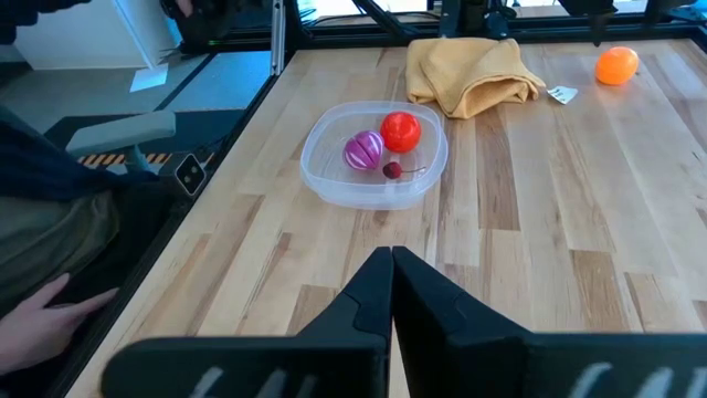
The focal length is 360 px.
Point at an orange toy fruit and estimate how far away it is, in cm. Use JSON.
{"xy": [616, 64], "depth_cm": 54.7}
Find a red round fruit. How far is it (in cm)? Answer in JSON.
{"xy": [401, 132], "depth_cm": 45.8}
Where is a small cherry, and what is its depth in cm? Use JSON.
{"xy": [393, 170], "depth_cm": 44.8}
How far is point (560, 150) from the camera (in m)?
0.474
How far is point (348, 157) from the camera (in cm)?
45.6
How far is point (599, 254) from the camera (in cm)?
36.2
